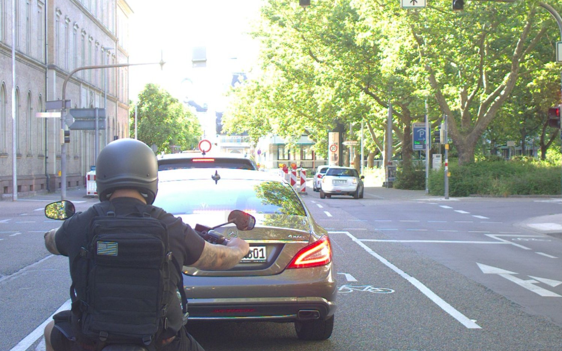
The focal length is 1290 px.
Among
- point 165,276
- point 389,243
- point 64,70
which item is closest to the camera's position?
point 165,276

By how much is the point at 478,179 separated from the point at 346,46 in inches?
708

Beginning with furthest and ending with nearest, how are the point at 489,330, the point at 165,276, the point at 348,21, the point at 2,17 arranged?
1. the point at 348,21
2. the point at 2,17
3. the point at 489,330
4. the point at 165,276

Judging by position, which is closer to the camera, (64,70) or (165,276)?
(165,276)

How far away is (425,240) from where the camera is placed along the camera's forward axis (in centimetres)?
2495

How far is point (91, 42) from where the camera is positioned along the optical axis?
70.8m

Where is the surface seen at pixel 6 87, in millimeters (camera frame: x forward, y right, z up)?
(48070, -10292, 3261)

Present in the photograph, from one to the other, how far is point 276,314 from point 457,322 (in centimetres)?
312

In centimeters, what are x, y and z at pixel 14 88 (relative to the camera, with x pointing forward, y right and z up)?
(5028, -1044, 340)

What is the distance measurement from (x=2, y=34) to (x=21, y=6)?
3.47 meters

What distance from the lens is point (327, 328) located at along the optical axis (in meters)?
10.5

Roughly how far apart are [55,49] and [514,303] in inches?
1896

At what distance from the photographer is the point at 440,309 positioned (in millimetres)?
13282

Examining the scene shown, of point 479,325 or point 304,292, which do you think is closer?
point 304,292

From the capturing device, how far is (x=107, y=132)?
253ft

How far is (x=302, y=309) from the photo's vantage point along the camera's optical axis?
9.65 m

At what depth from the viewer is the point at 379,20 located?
5771cm

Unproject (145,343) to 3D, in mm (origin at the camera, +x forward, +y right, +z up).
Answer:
(4839, -509, -628)

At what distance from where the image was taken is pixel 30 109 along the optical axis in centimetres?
5363

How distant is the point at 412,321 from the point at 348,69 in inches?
2342

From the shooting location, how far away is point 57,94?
197 feet

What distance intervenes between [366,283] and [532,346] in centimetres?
532

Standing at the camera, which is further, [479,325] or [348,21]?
[348,21]
